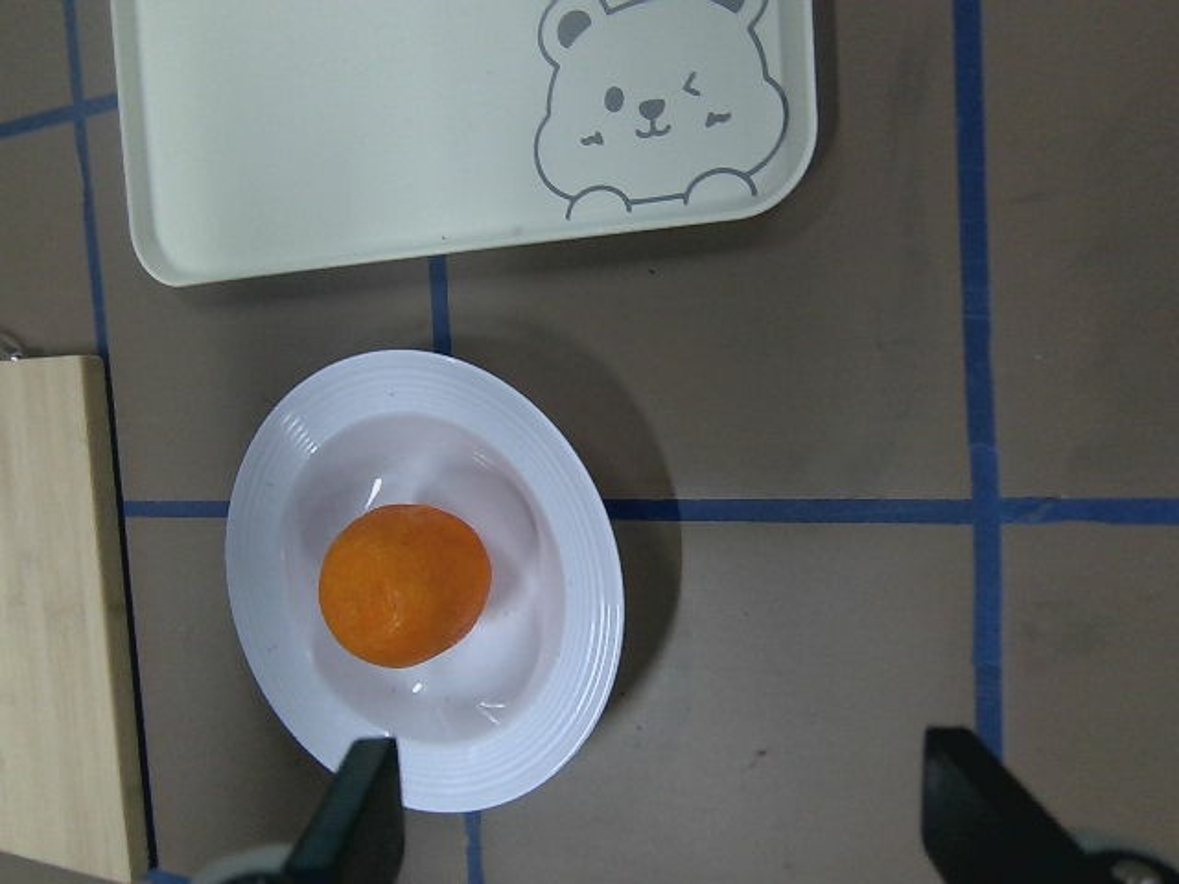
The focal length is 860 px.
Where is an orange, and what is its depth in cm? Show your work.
Location: (408, 569)
Opposite edges: (319, 585), (489, 585)
Size in the image = 489 - 319 = 170 px
Real size ≈ 7.5 cm
Distance from the camera = focal length * real size / size in the image = 860 * 7.5 / 170 = 37.9 cm
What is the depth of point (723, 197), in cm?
36.6
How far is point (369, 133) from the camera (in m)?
0.429
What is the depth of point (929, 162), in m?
0.335
